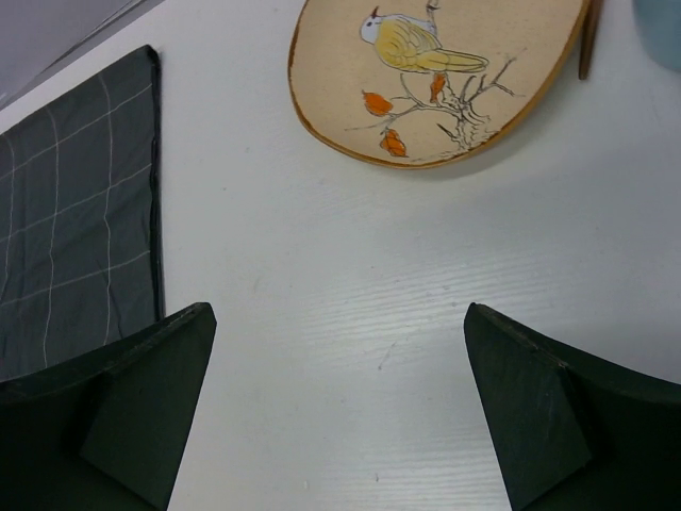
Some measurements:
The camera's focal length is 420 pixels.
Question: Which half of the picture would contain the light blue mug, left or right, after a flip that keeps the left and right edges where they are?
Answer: right

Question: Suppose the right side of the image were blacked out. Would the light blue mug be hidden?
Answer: yes

